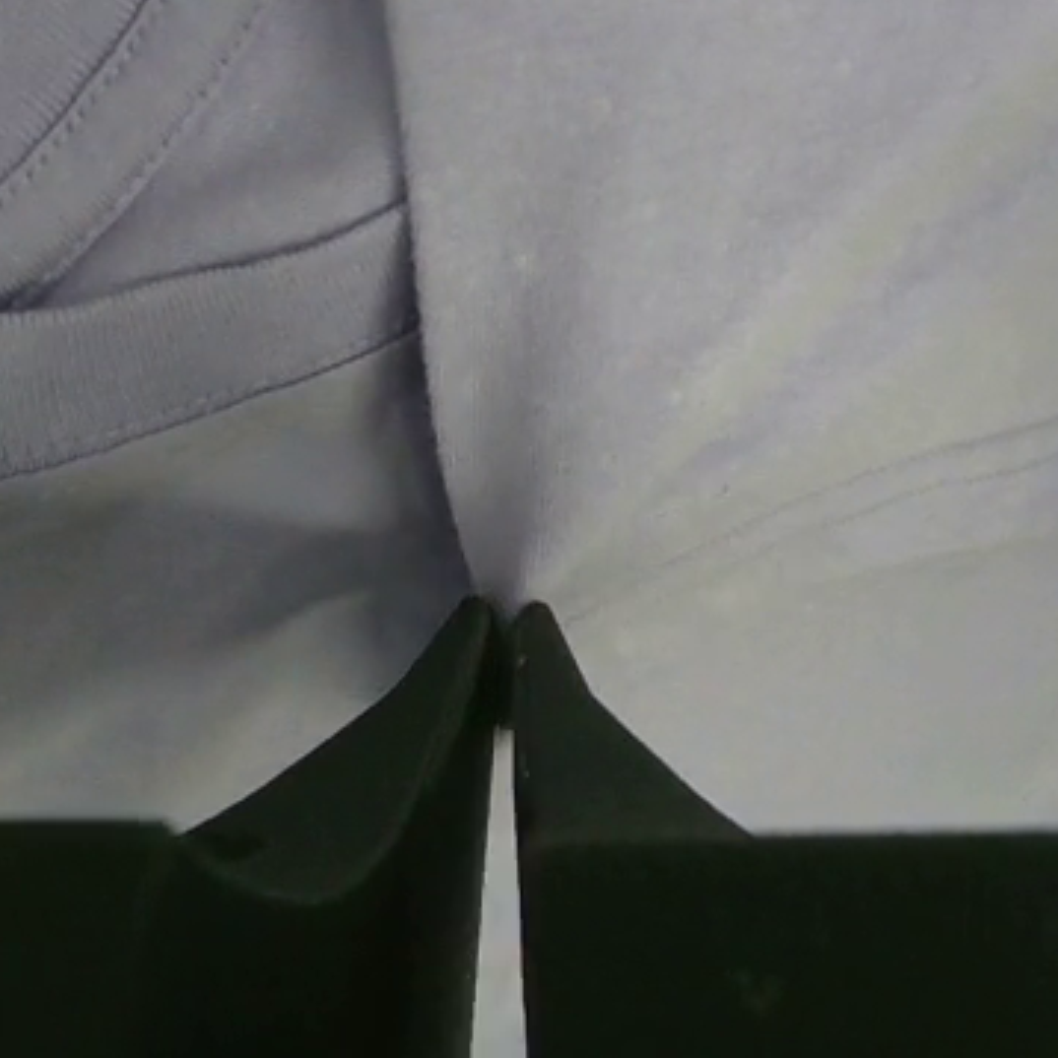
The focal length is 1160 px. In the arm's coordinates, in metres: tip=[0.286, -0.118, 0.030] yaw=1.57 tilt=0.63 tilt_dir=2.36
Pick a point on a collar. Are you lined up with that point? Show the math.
Collar: at (39, 397)
Where the gripper would land, going straight down: (456, 558)
Gap right in the picture ≈ -0.048 m
Gap up in the picture ≈ 0.034 m
Picture right, in the arm's axes = (cos(yaw), sin(yaw)) = (cos(1.57), sin(1.57)) = (0.001, 1.000)
Picture up, in the arm's axes = (-sin(yaw), cos(yaw)) = (-1.000, 0.001)
Move = gap right × picture right + gap up × picture up = -0.048 × (0.001, 1.000) + 0.034 × (-1.000, 0.001) = (-0.034, -0.048) m
Target = tip + move = (0.286, -0.118) + (-0.034, -0.048) = (0.252, -0.166) m
Distance to move = √((-0.034)² + (-0.048)²) = 0.059 m
Lined up (within 0.02 m)? 0.059 ≥ 0.02, so no
